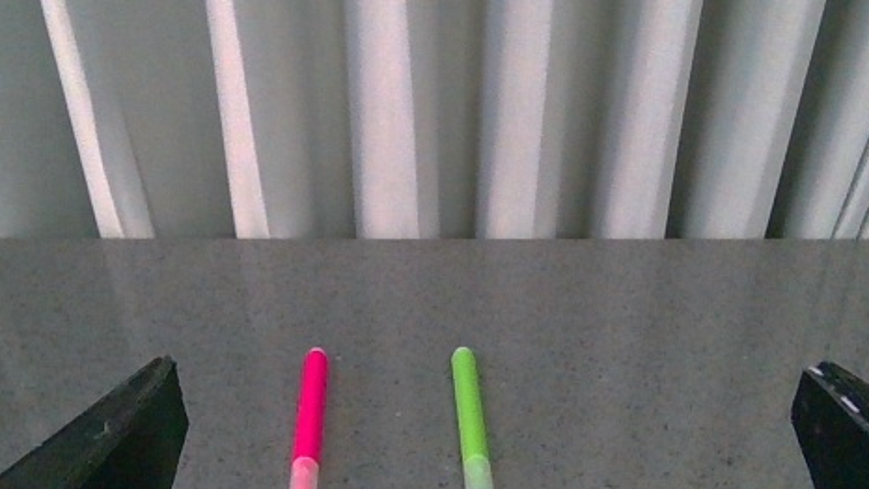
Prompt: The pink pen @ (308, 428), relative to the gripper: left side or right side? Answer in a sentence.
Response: From the hand's current position, the pink pen @ (308, 428) is to the left.

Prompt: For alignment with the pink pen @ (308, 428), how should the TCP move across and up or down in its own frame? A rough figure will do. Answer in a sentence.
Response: In the end effector's frame, pointing the fingers straight at the pink pen @ (308, 428) calls for a shift of 74mm left and 264mm down.

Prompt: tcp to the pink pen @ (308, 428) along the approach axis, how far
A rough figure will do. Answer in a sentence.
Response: Depth-wise, along the approach, the pink pen @ (308, 428) lies in front of the fingers by 247mm.

